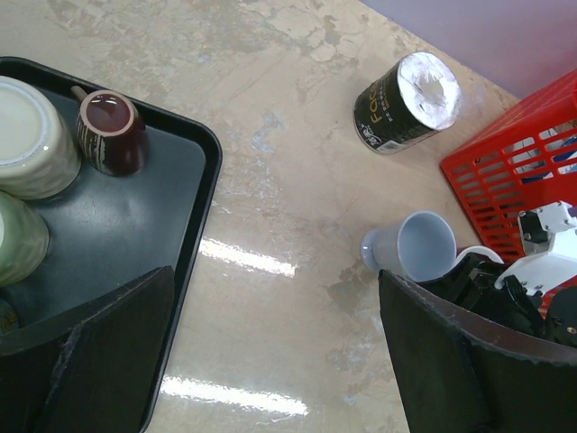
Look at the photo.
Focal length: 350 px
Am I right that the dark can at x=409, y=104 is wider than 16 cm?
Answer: No
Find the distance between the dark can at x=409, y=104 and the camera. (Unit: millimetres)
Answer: I'd estimate 406 mm.
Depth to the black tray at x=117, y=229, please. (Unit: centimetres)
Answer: It's about 36.8 cm away.
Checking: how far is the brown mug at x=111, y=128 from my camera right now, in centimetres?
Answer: Depth: 29.8 cm.
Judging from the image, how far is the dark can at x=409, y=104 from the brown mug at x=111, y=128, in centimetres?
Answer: My estimate is 31.5 cm.
